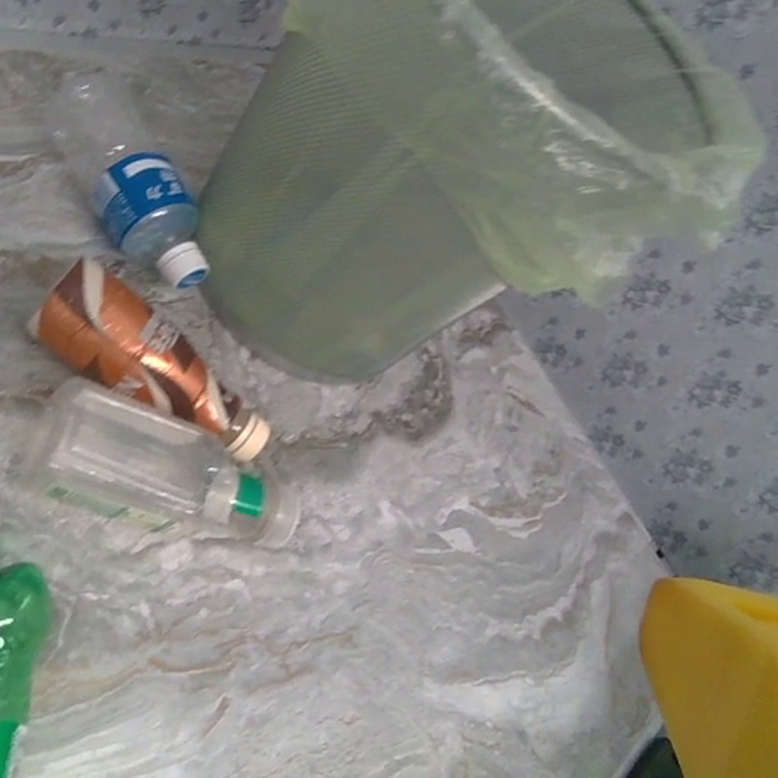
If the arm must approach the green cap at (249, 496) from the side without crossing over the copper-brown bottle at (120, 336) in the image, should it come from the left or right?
Right
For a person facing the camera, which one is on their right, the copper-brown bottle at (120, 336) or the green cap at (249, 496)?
The copper-brown bottle
